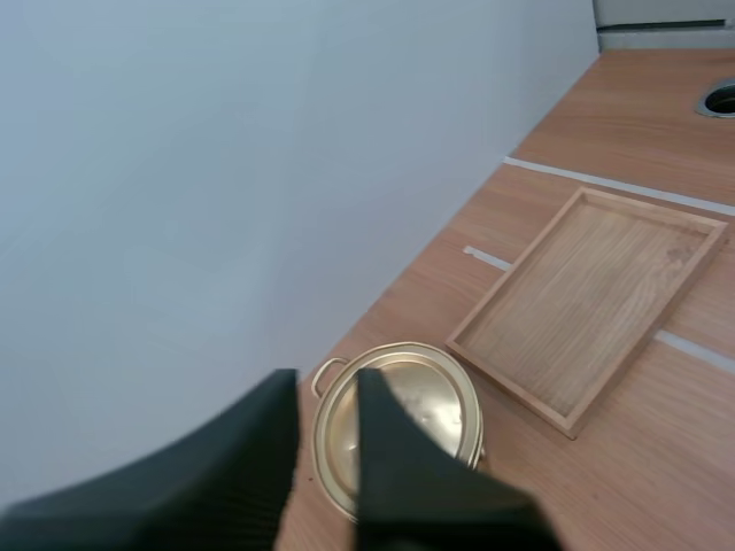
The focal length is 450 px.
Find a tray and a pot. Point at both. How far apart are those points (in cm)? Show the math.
Tray: at (586, 299), depth ≈ 47.1 cm
Pot: at (432, 396), depth ≈ 41.5 cm
Gap across the image ≈ 19.1 cm
Depth gap = 47.1 - 41.5 = 5.6 cm
Total distance = √(gap across the image² + depth gap²) = √(19.1² + 5.6²) = 19.9 cm
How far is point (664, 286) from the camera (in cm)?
44.1
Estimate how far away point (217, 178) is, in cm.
42.9
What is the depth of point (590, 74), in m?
0.700
